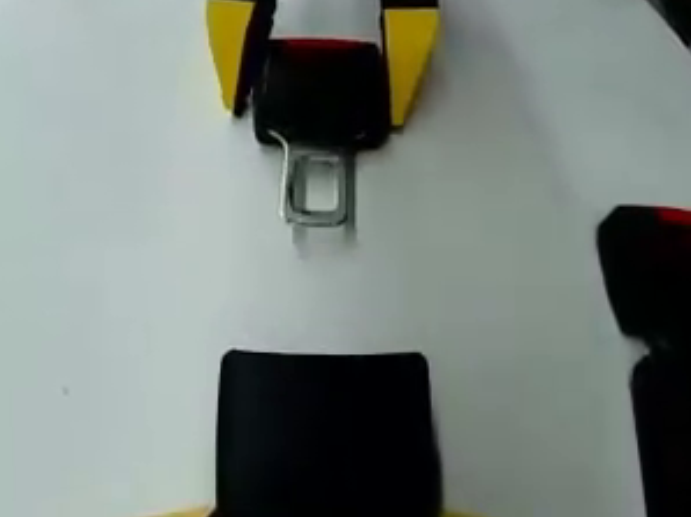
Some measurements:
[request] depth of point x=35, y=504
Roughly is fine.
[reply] 0.12 m
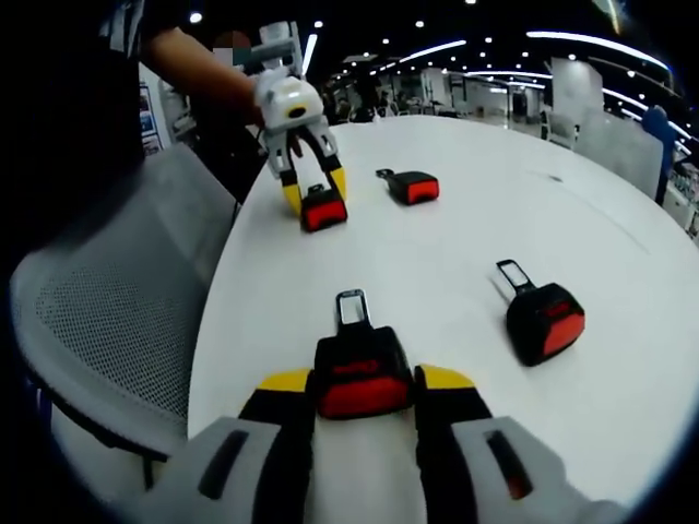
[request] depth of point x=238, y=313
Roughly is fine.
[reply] 0.18 m
